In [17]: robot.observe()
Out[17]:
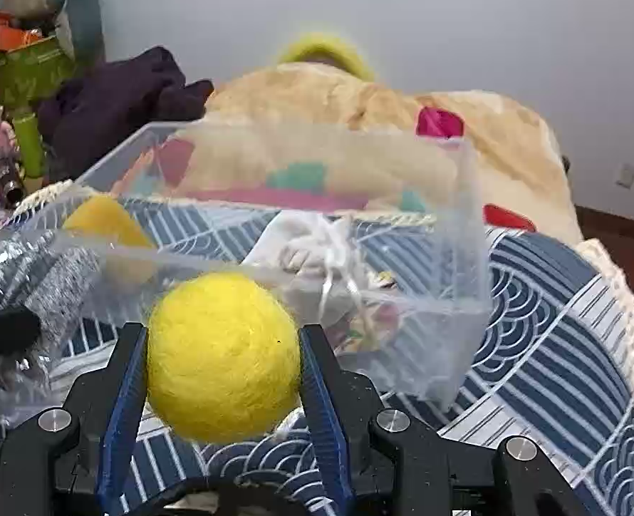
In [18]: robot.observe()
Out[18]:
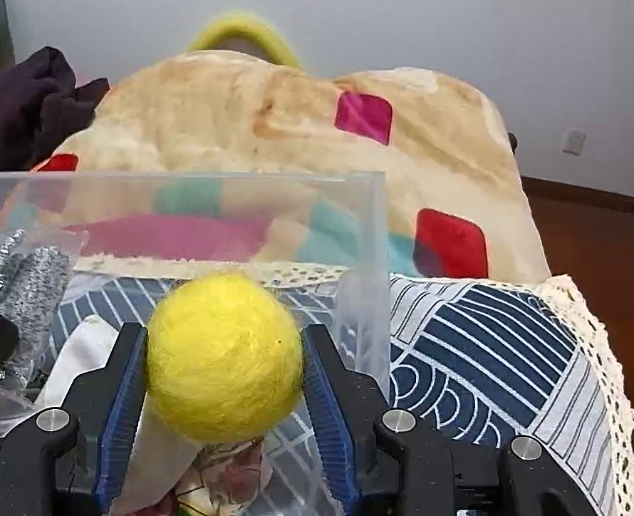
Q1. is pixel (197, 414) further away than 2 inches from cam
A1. yes

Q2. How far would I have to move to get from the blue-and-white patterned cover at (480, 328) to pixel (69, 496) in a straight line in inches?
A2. 7.6

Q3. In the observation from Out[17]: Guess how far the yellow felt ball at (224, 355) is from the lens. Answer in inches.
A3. 4.1

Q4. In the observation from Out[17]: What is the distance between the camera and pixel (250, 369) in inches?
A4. 4.1

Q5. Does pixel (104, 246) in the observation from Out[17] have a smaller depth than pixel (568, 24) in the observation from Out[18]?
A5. yes

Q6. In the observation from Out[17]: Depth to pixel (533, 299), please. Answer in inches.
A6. 10.1

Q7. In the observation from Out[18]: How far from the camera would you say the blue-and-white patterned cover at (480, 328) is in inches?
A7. 8.2

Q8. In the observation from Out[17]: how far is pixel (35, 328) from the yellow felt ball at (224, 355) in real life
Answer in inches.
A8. 3.8

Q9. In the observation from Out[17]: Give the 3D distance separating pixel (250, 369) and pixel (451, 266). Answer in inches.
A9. 9.0

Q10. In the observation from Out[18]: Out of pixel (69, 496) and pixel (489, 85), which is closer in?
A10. pixel (69, 496)

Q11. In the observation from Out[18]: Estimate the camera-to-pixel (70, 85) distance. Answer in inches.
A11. 25.1

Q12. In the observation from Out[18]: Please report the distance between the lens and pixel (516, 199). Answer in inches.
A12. 23.5

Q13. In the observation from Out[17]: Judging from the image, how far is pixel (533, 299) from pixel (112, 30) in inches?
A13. 72.5

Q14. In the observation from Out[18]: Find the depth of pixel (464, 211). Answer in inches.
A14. 20.5

